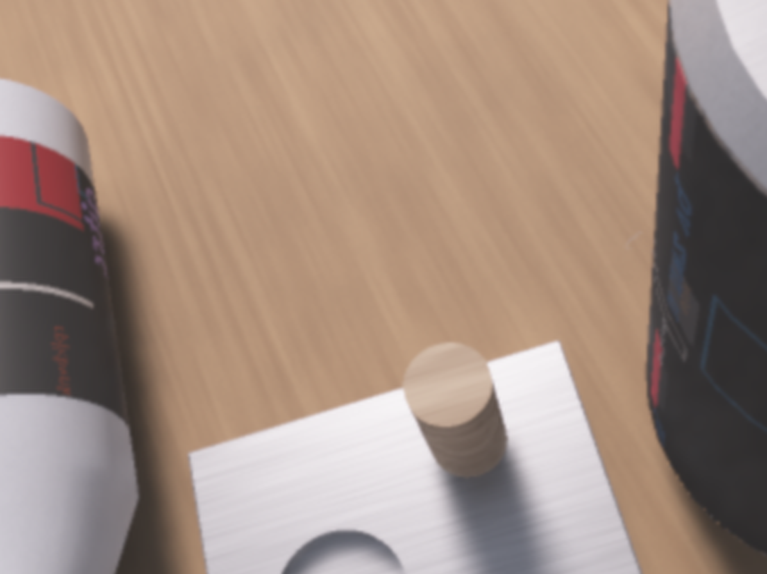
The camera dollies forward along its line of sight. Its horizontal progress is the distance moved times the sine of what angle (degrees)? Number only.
31
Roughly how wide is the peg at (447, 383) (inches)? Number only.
0.6
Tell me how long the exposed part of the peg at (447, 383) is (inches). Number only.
1.1
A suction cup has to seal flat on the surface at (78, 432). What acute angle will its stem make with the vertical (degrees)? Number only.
61
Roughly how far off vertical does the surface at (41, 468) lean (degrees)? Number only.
43
